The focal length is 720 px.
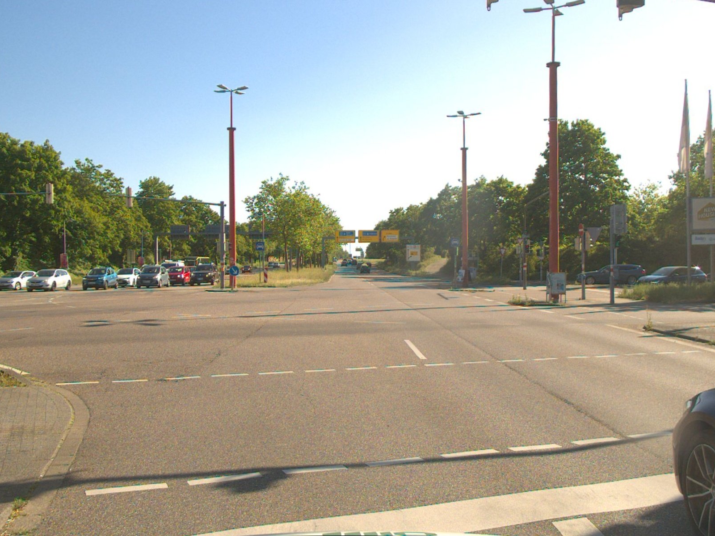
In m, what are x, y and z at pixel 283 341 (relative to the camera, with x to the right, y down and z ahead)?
(-1.53, 1.44, 14.95)

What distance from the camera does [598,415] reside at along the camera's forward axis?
7.82m

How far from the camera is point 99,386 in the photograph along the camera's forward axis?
9529mm

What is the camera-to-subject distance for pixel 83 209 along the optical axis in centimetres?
7536

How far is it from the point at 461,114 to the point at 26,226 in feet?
144

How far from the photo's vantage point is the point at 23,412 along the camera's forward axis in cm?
780

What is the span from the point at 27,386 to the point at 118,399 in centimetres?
165

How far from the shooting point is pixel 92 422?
7.28m

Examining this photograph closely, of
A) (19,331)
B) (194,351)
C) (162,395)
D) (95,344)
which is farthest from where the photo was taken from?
(19,331)

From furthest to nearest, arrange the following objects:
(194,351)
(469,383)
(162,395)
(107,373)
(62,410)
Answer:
(194,351), (107,373), (469,383), (162,395), (62,410)

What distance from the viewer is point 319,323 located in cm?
1945

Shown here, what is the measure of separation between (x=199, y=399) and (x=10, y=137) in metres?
66.4

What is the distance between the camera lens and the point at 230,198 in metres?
47.7

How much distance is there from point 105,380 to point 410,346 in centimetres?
611

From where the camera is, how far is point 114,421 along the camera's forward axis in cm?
724

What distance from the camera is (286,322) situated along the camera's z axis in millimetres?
19508

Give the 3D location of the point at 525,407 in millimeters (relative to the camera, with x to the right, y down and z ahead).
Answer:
(1914, 1516, 8289)

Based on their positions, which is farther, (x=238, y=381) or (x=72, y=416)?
(x=238, y=381)

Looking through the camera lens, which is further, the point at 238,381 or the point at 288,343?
the point at 288,343

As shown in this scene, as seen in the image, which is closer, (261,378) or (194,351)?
(261,378)

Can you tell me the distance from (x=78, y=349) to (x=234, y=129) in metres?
36.2

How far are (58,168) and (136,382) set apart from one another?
6138 cm

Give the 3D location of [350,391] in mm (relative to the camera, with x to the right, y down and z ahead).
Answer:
(-86, 1475, 9027)
